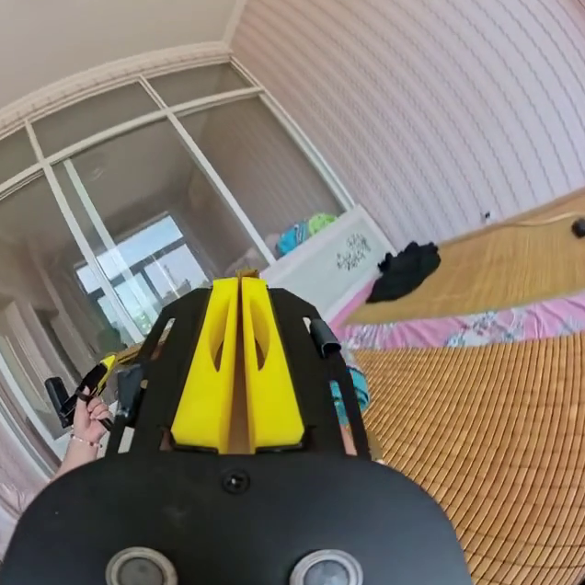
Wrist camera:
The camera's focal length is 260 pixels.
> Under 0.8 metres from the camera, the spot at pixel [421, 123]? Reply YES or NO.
NO.
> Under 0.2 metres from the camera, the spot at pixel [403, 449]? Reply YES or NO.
NO.
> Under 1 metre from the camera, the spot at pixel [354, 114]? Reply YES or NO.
NO.
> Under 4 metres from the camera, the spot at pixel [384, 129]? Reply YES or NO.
YES.
